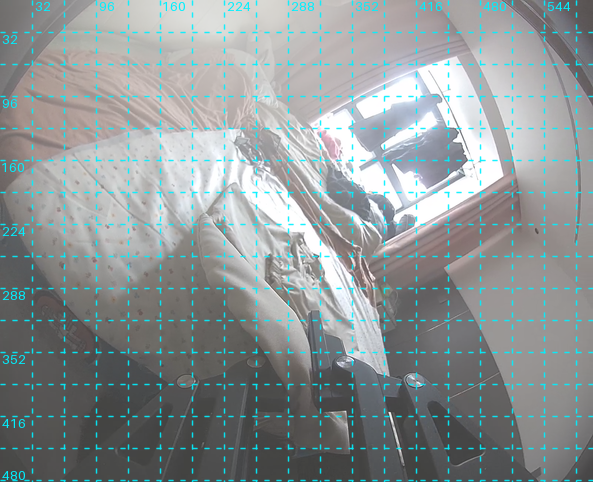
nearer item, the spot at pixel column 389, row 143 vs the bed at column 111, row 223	The bed at column 111, row 223
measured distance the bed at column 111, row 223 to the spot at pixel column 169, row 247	10 cm
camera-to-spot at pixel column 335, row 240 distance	122 cm
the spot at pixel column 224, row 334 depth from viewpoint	30 cm
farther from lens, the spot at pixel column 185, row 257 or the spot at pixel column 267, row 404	The spot at pixel column 185, row 257
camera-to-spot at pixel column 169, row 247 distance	31 cm
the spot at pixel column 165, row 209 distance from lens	33 cm
